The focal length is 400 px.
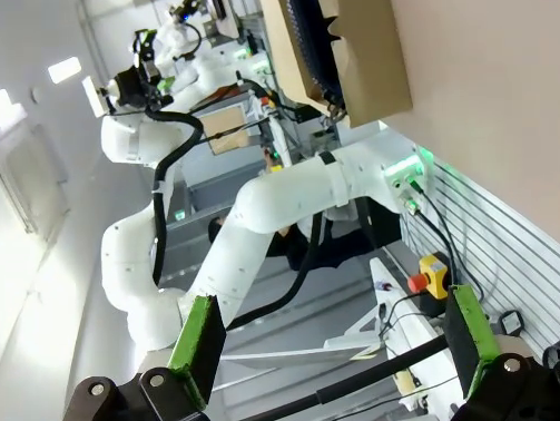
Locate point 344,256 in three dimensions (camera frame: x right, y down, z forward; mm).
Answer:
(486, 351, 3037)

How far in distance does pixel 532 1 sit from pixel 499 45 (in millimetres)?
59

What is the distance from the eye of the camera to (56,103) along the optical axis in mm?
3397

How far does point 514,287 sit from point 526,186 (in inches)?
15.35

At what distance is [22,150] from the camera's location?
2.628 meters

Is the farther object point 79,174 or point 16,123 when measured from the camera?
point 79,174

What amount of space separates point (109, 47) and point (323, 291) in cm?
424.0

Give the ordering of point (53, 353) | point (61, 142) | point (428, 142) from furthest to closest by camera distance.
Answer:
point (61, 142), point (53, 353), point (428, 142)

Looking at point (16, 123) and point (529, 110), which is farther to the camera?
point (16, 123)

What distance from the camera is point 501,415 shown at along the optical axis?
0.073 m

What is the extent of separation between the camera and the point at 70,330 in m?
2.596

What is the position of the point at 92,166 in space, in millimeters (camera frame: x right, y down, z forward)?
(-1955, -443, 3922)

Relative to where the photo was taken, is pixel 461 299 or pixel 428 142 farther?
pixel 428 142

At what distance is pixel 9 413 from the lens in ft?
5.347

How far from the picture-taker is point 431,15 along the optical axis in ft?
1.137

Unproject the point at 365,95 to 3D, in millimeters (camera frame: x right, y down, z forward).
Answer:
(99, -134, 452)

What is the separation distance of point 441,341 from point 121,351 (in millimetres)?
3265

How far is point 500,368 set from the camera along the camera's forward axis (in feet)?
0.283

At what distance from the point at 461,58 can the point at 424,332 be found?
0.661m

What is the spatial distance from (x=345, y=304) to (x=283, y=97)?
260.0cm

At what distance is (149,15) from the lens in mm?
4925

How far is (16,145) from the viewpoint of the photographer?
8.368 feet

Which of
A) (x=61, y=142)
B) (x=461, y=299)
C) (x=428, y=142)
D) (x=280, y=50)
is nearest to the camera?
(x=461, y=299)
